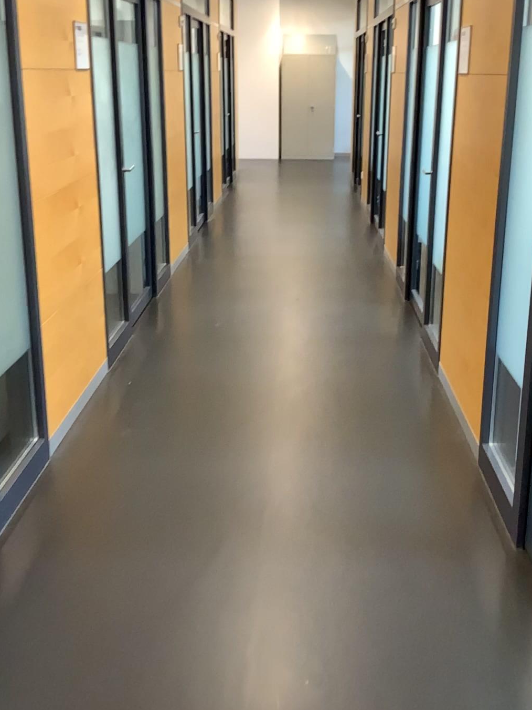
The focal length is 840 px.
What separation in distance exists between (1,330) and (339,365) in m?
2.08

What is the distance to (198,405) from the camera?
415cm

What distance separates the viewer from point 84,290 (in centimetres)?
406

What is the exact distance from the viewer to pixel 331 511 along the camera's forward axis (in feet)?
10.4

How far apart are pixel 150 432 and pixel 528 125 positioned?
6.88 feet

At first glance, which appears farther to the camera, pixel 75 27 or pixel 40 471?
pixel 75 27

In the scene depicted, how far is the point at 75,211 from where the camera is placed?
3932 millimetres

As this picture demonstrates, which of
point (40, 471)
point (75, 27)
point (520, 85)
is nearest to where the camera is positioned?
point (520, 85)

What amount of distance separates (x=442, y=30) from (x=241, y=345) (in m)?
2.10

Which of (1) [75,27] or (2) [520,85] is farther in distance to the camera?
(1) [75,27]

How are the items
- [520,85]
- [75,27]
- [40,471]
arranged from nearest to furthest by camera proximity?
1. [520,85]
2. [40,471]
3. [75,27]

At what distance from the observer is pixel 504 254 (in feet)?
10.2

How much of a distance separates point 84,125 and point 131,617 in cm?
239

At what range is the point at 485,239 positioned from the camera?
335 centimetres

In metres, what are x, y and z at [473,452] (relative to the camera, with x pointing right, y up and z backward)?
(0.88, -0.41, -3.57)

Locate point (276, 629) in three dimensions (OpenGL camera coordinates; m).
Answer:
(0.03, -0.80, -2.51)

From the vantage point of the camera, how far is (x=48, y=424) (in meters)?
3.75

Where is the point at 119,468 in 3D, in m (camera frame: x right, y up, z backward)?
(-0.60, -0.46, -3.51)

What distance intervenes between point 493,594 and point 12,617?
146cm

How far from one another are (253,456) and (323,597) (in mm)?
1022

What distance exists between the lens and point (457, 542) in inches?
116

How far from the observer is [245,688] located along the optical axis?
2279mm
